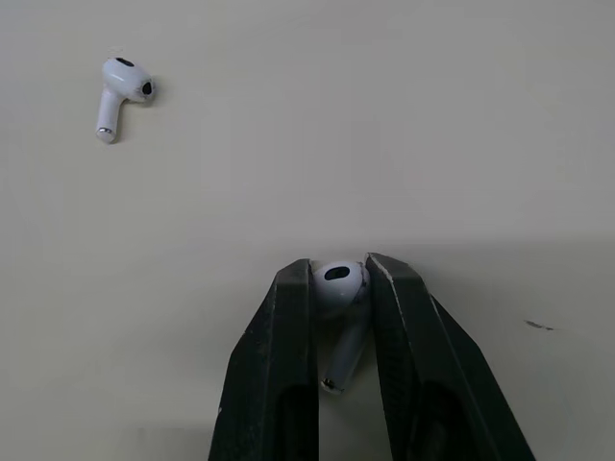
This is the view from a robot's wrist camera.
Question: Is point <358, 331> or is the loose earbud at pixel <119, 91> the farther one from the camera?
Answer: I'd go with the loose earbud at pixel <119, 91>.

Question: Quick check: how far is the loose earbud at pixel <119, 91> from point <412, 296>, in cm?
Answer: That's roughly 12.6cm.

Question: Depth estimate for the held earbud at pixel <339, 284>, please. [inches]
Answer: About 3.5in from the camera.

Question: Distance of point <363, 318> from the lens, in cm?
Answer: That's 9.1cm.

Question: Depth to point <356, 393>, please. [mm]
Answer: About 94mm from the camera.

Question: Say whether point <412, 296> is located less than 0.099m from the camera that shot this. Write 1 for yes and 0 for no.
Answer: 1

